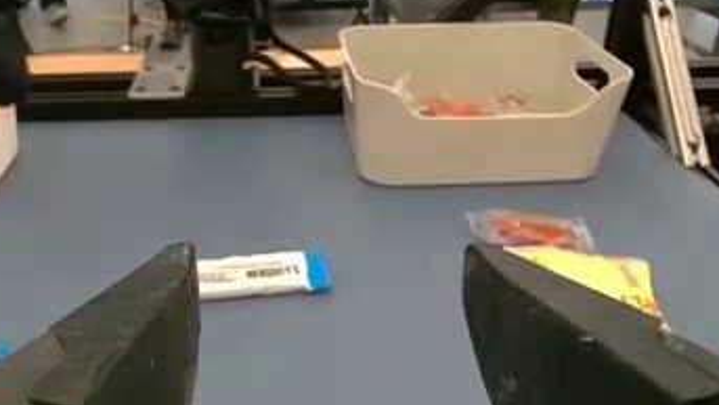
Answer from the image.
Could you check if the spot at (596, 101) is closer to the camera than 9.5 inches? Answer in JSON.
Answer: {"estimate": false}
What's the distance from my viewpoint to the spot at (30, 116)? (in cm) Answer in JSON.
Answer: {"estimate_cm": 56.9}
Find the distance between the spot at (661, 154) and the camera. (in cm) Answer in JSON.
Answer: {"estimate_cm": 55.8}
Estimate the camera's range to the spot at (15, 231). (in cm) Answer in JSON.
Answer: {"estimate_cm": 42.5}
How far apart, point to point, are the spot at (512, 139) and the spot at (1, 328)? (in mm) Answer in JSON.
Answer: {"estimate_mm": 345}
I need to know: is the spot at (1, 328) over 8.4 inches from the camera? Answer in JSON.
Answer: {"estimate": true}
